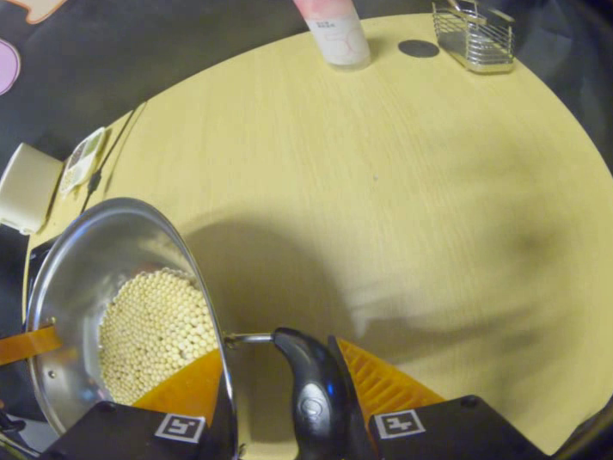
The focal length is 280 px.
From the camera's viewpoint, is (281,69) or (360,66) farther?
(281,69)

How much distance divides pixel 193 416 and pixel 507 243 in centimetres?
24.2

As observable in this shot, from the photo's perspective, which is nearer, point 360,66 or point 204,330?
point 204,330

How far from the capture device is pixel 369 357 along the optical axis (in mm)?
120

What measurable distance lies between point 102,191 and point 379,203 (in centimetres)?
47.0

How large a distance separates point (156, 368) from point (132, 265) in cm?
11.3

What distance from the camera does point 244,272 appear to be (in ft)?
0.83

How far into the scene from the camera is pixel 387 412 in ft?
0.24

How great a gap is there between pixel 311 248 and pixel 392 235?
2.77 inches

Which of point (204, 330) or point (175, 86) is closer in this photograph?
point (204, 330)

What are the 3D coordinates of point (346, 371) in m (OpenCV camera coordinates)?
(0.019, 0.071, 0.108)

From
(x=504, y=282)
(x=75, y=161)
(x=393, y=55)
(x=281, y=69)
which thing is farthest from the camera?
(x=75, y=161)

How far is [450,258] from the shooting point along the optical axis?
19.8cm

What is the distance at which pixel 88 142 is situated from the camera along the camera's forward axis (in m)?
0.47

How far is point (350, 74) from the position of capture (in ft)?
0.98

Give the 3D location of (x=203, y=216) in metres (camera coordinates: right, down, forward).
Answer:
(-0.115, -0.018, 0.292)

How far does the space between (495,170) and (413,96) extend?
12.9 centimetres

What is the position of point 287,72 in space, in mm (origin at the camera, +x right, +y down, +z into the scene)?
(-22, -257, 337)

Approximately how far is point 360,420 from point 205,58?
57.5cm

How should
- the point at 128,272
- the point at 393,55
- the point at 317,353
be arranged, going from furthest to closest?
the point at 393,55, the point at 128,272, the point at 317,353

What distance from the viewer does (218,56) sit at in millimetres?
395

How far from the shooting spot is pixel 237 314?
239 mm

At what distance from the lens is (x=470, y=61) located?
214 mm
